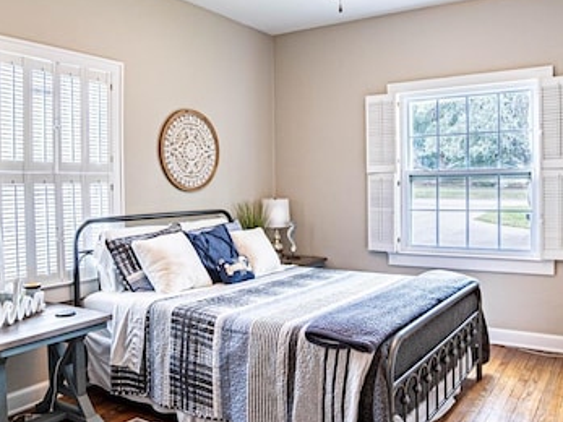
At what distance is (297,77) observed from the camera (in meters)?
5.14

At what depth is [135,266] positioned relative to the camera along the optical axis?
3.39 meters

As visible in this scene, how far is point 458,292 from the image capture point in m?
3.03

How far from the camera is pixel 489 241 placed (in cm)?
423

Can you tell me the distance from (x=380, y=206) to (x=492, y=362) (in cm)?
161

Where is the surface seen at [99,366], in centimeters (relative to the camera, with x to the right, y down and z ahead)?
(-111, 95, 329)

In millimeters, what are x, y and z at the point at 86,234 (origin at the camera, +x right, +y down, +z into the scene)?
(-1308, 155, 3577)

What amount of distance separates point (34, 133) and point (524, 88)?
3.56m

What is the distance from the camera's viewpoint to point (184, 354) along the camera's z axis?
2799mm

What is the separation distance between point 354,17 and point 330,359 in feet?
11.3

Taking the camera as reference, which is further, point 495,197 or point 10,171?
point 495,197

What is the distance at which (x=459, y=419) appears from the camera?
290 cm

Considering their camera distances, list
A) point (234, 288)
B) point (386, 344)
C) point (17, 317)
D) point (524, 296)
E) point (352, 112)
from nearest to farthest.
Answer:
1. point (386, 344)
2. point (17, 317)
3. point (234, 288)
4. point (524, 296)
5. point (352, 112)

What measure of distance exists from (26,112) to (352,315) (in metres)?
2.31

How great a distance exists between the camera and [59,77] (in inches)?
133

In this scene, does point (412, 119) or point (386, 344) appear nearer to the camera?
point (386, 344)

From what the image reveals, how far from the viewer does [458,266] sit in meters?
4.35

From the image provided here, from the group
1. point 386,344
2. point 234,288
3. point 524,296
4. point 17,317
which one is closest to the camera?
point 386,344

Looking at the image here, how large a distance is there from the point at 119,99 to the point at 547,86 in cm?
322

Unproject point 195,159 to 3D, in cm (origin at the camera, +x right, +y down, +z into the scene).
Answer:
(-72, -44, 440)

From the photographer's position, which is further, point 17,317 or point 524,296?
point 524,296

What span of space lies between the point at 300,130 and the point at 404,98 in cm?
112

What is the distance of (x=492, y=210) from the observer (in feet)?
13.8
